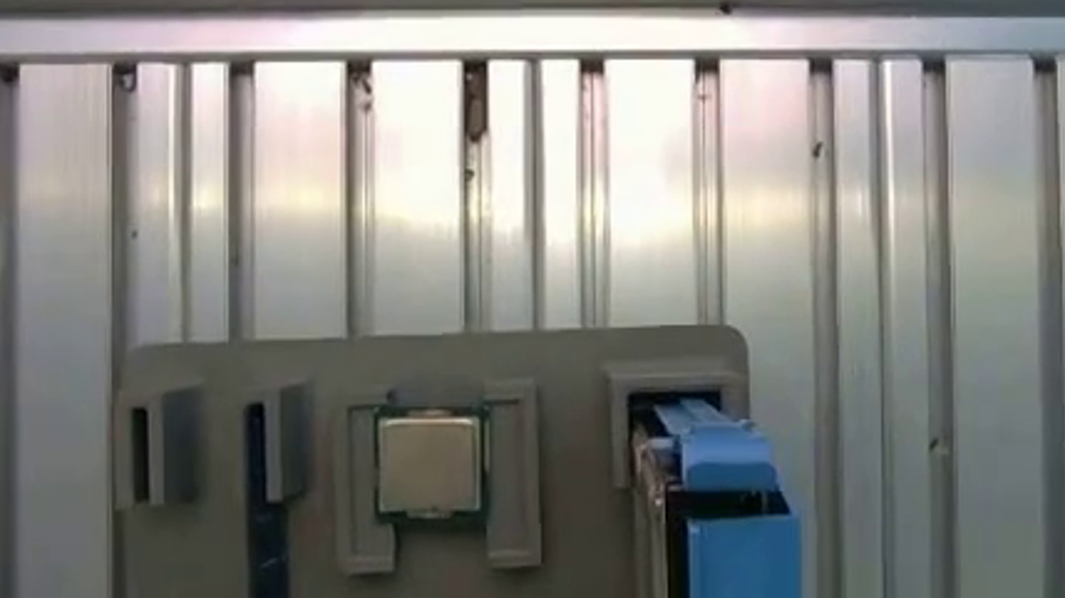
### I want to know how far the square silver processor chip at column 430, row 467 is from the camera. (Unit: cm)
31.3 cm.

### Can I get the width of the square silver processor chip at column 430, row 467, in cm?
3.3 cm.

